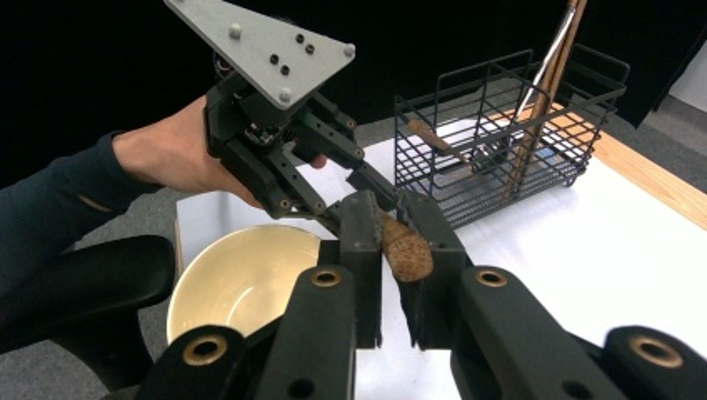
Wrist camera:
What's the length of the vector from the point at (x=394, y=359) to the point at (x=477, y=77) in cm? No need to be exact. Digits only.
139
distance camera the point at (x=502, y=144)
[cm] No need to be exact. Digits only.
39
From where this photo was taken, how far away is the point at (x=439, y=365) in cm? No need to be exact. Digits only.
29
